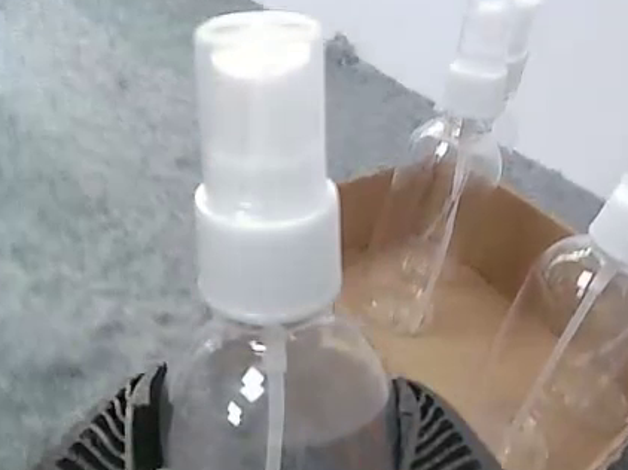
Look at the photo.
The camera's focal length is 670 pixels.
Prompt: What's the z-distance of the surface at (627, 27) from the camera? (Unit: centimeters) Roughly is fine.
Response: 48 cm

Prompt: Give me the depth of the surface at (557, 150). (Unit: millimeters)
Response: 547 mm

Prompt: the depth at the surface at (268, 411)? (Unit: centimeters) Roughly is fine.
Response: 11 cm

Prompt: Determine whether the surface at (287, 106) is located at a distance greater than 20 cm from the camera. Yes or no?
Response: No

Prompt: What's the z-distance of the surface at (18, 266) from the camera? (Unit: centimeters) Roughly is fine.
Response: 33 cm

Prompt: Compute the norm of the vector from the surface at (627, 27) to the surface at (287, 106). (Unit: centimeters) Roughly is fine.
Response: 47 cm

